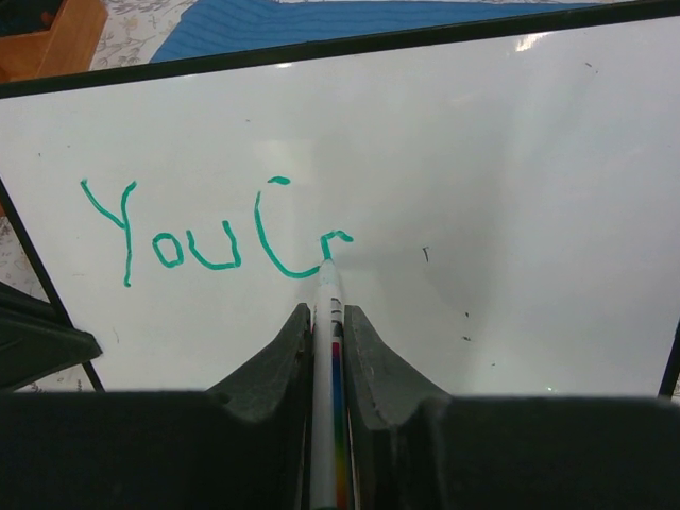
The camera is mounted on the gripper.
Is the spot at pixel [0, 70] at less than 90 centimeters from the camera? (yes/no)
yes

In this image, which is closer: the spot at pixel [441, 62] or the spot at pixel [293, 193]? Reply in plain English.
When the spot at pixel [441, 62] and the spot at pixel [293, 193] are compared by distance to the camera, the closer is the spot at pixel [441, 62].

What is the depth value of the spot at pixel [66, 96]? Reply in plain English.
The spot at pixel [66, 96] lies at roughly 18 centimeters from the camera.

